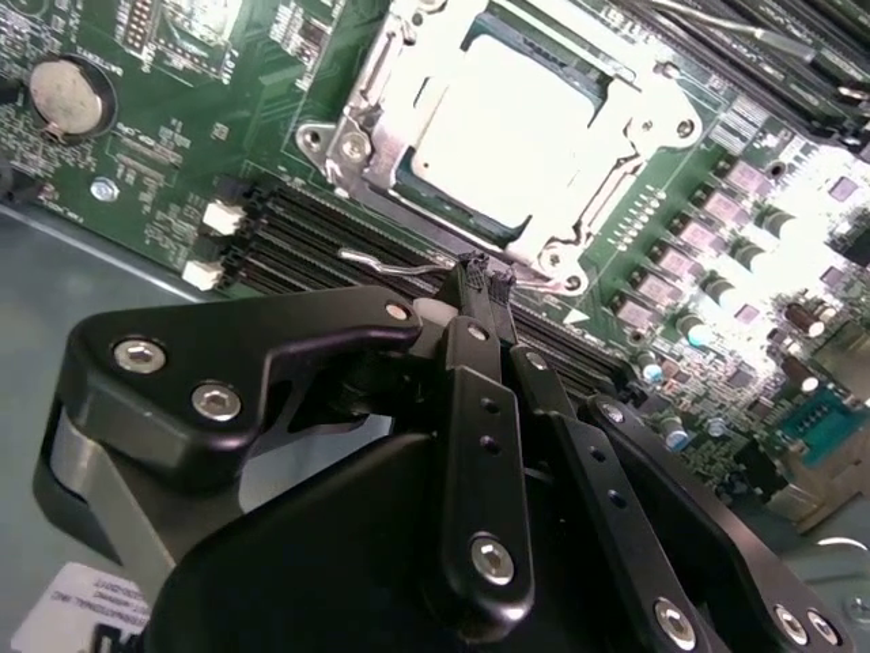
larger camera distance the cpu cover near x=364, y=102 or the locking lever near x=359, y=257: the locking lever
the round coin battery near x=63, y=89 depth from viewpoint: 15.0 cm
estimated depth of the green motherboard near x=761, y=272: 16.7 cm
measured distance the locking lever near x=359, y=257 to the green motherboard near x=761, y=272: 12.7 cm
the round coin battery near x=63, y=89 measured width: 2.5 cm
